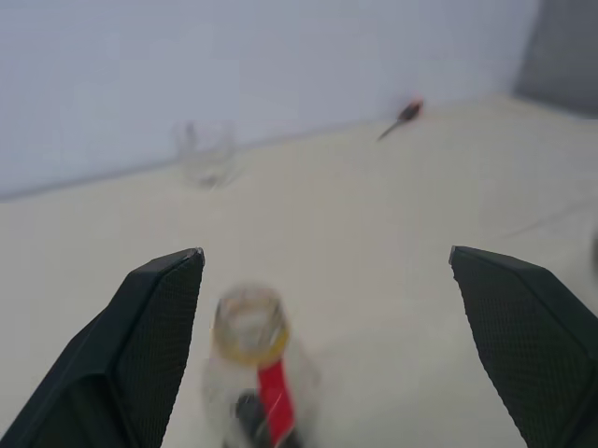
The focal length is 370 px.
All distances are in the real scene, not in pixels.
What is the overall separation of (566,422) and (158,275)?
0.08 metres

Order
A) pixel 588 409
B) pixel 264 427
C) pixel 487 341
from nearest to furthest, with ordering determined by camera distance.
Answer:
pixel 588 409 → pixel 487 341 → pixel 264 427

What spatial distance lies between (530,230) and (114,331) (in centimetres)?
47.1

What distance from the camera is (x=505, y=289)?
7.8 centimetres

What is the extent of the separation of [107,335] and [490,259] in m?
0.08

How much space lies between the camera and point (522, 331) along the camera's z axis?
0.237 feet

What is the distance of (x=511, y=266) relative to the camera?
0.08 meters

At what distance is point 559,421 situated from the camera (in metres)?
0.06

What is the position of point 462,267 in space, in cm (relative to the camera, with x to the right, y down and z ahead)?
(4.4, 1.1, 9.7)

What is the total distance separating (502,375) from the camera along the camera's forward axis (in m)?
0.08

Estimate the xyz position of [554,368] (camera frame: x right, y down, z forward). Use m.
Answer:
(0.045, 0.025, 0.064)

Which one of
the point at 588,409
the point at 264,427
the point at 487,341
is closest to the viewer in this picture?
the point at 588,409

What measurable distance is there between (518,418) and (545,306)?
0.03m

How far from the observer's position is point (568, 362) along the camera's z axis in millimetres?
61

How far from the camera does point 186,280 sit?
89 mm

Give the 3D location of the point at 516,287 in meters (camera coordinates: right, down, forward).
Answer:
(0.045, 0.013, 0.075)

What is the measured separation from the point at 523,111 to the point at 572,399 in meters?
0.89

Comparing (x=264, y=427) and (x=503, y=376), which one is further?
(x=264, y=427)

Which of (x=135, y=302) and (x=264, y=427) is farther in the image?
(x=264, y=427)

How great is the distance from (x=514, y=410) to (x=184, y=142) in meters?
0.50

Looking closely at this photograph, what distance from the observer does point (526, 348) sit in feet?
0.23

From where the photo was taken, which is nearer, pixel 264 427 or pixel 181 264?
pixel 181 264

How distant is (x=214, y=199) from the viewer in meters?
0.51
